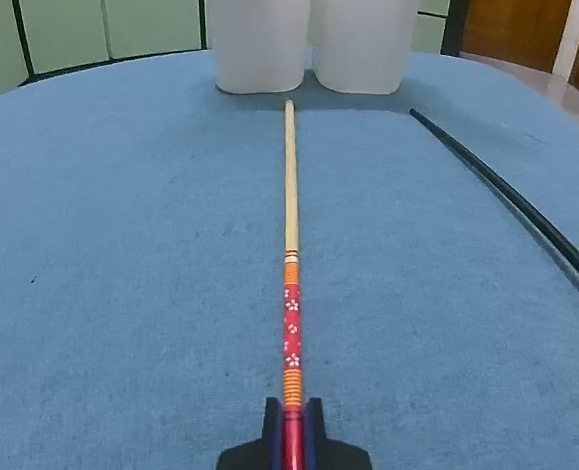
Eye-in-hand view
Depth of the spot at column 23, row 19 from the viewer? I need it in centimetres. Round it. 164 centimetres
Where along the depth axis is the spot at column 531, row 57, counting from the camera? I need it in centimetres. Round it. 234 centimetres
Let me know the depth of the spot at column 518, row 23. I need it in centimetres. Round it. 219 centimetres
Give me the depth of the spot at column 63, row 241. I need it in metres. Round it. 0.18 metres
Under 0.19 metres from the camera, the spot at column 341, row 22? no
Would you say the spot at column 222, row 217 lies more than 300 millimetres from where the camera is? no
